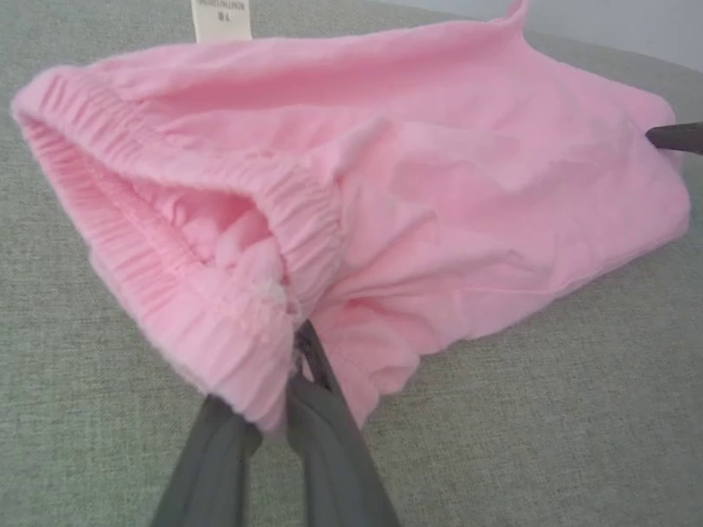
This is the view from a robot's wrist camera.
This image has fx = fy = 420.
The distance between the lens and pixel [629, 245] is 0.200 m.
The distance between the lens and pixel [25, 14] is 0.190 m.
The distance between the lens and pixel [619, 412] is 0.175 m.
